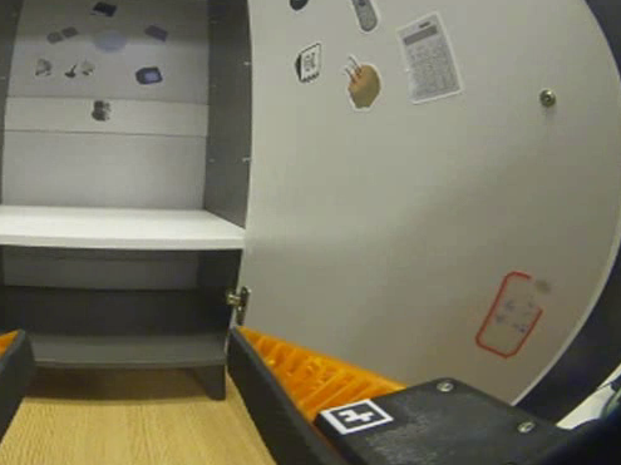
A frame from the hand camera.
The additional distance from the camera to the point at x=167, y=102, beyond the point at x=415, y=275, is thirty-six centimetres.
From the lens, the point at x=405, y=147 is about twenty-two centimetres away.
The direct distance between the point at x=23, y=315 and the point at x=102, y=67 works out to forty-five centimetres.
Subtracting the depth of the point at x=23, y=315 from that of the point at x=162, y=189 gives sixteen centimetres.
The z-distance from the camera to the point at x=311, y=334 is thirty centimetres.
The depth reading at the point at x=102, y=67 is fifty-one centimetres.
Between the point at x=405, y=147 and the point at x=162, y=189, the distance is forty-seven centimetres.
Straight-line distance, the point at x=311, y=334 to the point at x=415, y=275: twelve centimetres.
